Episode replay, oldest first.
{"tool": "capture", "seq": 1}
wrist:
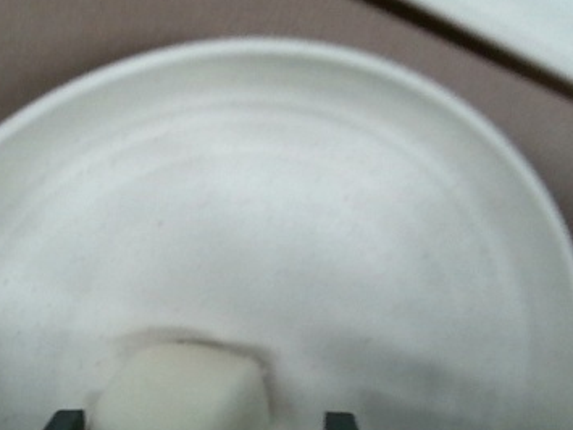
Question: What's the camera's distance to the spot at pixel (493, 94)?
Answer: 0.184 m

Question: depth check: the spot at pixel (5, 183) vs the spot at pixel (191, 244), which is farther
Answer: the spot at pixel (191, 244)

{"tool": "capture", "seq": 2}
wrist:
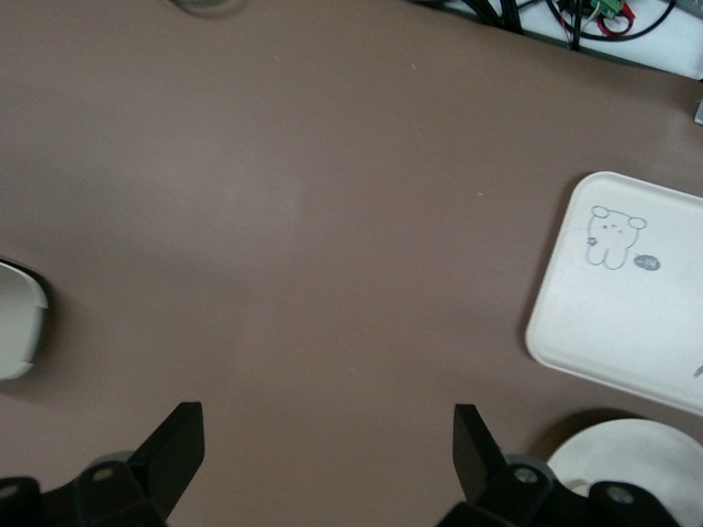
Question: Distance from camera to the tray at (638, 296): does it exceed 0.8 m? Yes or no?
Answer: no

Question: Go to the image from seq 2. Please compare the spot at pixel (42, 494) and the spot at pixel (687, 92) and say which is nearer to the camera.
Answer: the spot at pixel (42, 494)

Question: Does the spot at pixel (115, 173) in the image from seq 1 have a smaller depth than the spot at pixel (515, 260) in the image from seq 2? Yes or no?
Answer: yes

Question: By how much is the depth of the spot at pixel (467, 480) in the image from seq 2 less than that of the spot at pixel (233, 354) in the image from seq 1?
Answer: 0.033 m

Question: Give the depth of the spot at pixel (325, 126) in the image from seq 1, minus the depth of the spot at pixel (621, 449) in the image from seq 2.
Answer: -0.309 m

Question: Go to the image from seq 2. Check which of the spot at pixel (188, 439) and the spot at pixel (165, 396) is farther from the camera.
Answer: the spot at pixel (165, 396)

